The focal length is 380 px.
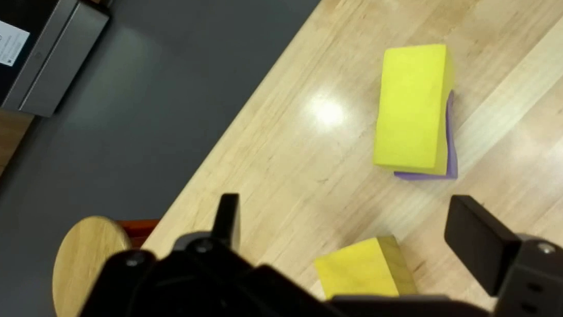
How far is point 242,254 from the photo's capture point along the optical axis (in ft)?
1.23

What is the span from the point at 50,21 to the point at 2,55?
308 mm

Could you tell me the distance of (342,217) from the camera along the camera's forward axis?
32.7 cm

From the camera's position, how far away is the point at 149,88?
2113 millimetres

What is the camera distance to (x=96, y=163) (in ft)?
7.44

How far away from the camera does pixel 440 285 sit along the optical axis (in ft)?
0.92

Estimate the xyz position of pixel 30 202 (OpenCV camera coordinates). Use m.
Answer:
(-1.739, 0.306, 2.589)

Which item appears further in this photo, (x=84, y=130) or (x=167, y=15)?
(x=84, y=130)

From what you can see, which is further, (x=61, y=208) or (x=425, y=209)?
(x=61, y=208)

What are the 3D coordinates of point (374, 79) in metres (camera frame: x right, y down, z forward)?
(0.081, -0.069, 0.333)

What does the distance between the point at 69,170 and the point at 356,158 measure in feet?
8.24

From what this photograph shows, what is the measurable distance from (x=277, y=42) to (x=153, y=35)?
883 mm

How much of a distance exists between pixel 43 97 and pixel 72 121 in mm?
216

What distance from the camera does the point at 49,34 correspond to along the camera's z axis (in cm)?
215.6

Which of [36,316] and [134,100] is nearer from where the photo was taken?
[134,100]

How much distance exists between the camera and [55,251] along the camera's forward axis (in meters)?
2.34

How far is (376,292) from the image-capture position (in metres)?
0.25
